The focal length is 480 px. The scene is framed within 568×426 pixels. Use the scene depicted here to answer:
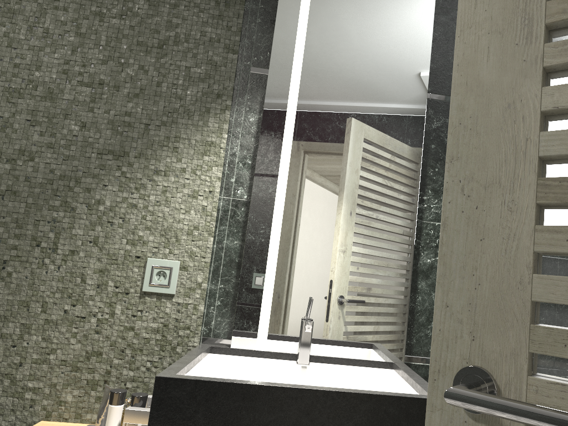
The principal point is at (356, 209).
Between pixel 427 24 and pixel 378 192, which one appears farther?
pixel 427 24

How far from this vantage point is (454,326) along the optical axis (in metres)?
0.70

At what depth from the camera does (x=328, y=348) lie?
189 cm

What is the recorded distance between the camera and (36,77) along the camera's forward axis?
1935 millimetres

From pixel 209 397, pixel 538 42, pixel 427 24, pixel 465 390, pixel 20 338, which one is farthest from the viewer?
pixel 427 24

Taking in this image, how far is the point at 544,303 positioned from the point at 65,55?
2.08m

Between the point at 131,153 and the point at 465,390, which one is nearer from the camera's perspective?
the point at 465,390

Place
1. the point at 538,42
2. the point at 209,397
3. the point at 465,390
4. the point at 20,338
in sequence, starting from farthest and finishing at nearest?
the point at 20,338, the point at 209,397, the point at 538,42, the point at 465,390

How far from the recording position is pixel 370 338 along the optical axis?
1.91 metres

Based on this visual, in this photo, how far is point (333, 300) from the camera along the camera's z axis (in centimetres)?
191

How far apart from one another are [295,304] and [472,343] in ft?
4.26

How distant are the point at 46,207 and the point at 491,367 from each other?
186 centimetres

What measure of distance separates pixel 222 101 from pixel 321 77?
0.43 meters

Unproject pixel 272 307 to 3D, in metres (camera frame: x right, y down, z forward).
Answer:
(-0.33, 0.38, 1.88)

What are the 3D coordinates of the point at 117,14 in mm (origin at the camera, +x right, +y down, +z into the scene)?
(-989, -809, 2009)

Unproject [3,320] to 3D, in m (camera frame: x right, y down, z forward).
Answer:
(-1.31, 0.41, 1.80)

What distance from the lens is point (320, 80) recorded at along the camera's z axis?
2.03 metres

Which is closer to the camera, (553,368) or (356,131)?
(553,368)

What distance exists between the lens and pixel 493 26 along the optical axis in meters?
0.75

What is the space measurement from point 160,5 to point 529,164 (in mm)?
1900

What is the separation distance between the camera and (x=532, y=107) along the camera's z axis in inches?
27.0

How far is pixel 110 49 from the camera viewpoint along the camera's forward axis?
199 cm

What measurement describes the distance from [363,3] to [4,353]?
1.97 m
